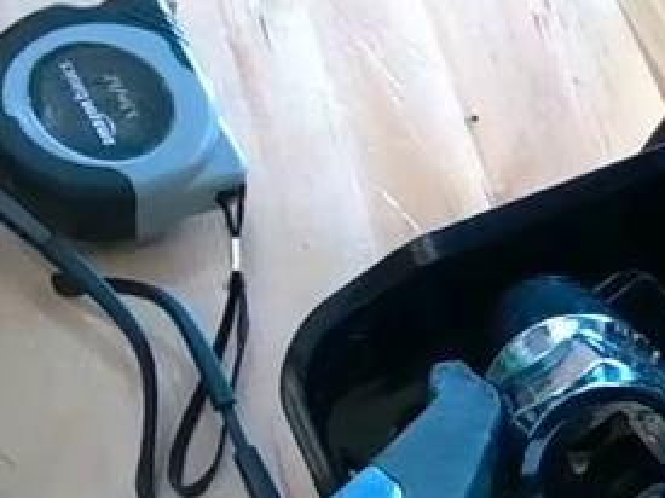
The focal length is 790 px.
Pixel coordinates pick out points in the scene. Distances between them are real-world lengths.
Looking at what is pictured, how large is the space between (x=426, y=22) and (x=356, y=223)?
0.299ft

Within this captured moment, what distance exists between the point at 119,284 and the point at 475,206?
111 mm

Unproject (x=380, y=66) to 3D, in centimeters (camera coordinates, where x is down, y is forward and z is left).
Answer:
(-6.5, 28.2, -1.8)

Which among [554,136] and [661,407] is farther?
[554,136]

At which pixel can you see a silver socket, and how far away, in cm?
(581, 458), 8.6 cm

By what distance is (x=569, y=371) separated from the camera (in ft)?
0.294

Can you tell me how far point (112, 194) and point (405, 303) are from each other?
0.326ft

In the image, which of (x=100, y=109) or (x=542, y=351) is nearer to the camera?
(x=542, y=351)

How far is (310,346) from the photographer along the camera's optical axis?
0.146 m

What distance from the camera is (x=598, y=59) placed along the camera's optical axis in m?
0.298

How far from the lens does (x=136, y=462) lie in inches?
8.46

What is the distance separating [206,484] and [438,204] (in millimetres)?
111

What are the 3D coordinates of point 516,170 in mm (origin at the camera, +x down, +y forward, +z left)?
(-28, 269, -64)

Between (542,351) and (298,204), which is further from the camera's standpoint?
(298,204)

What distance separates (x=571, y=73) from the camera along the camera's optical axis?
29.3 cm

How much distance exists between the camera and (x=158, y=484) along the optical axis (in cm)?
21.2

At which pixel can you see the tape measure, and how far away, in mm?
(105, 102), 224 mm

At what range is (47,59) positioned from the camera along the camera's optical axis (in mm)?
226

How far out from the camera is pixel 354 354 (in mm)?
148
